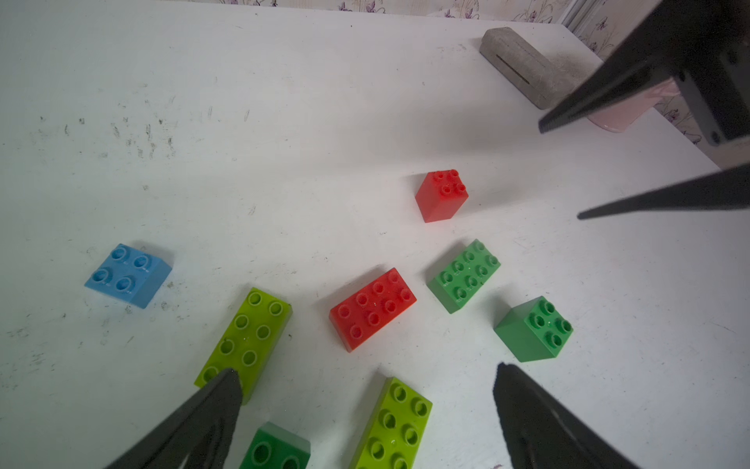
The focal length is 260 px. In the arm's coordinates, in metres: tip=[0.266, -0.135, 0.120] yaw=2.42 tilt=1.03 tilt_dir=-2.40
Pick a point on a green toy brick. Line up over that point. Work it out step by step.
Green toy brick: at (535, 331)
Where the gripper would land: (342, 392)
Error right in the image ≈ 0.139 m
Error up in the image ≈ 0.037 m
Image right, in the arm's axes = (cos(yaw), sin(yaw)) = (cos(2.42), sin(2.42)) = (-0.751, 0.661)
Image up, in the arm's axes = (-sin(yaw), cos(yaw)) = (-0.661, -0.751)
Move = error right · image right + error up · image up = 0.139 · (-0.751, 0.661) + 0.037 · (-0.661, -0.751) = (-0.129, 0.064) m
Target = tip + move = (0.266, -0.135) + (-0.129, 0.064) = (0.137, -0.071) m
Distance to move = √((-0.129)² + 0.064²) = 0.144 m
Already lined up (within 0.02 m)? 0.144 ≥ 0.02, so no
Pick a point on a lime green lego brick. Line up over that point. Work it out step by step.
Lime green lego brick: at (246, 346)
Where the gripper would land: (342, 392)
Error right in the image ≈ -0.066 m
Error up in the image ≈ 0.024 m
Image right, in the arm's axes = (cos(yaw), sin(yaw)) = (cos(2.42), sin(2.42)) = (-0.751, 0.661)
Image up, in the arm's axes = (-sin(yaw), cos(yaw)) = (-0.661, -0.751)
Move = error right · image right + error up · image up = -0.066 · (-0.751, 0.661) + 0.024 · (-0.661, -0.751) = (0.034, -0.062) m
Target = tip + move = (0.266, -0.135) + (0.034, -0.062) = (0.300, -0.197) m
Distance to move = √(0.034² + (-0.062)²) = 0.071 m
Already lined up (within 0.02 m)? 0.071 ≥ 0.02, so no
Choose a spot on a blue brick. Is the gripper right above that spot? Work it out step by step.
Blue brick: at (131, 274)
Where the gripper would land: (342, 392)
Error right in the image ≈ -0.150 m
Error up in the image ≈ 0.064 m
Image right, in the arm's axes = (cos(yaw), sin(yaw)) = (cos(2.42), sin(2.42)) = (-0.751, 0.661)
Image up, in the arm's axes = (-sin(yaw), cos(yaw)) = (-0.661, -0.751)
Move = error right · image right + error up · image up = -0.150 · (-0.751, 0.661) + 0.064 · (-0.661, -0.751) = (0.070, -0.147) m
Target = tip + move = (0.266, -0.135) + (0.070, -0.147) = (0.336, -0.282) m
Distance to move = √(0.070² + (-0.147)²) = 0.163 m
Lined up (within 0.02 m)? 0.163 ≥ 0.02, so no
